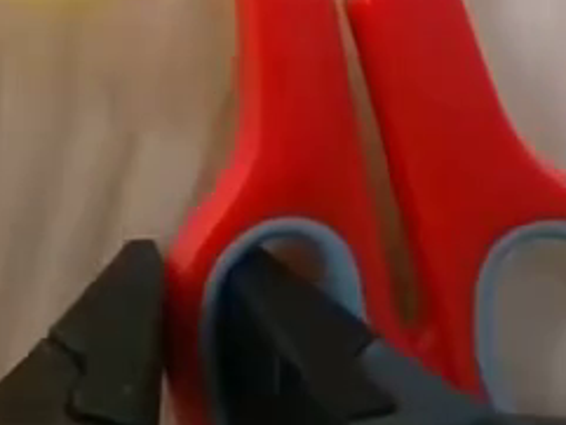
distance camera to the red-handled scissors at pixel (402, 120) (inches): 4.0
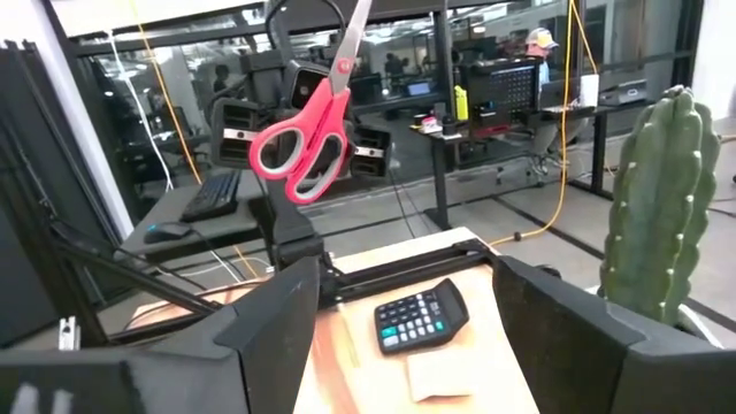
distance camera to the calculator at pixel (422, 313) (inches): 24.3
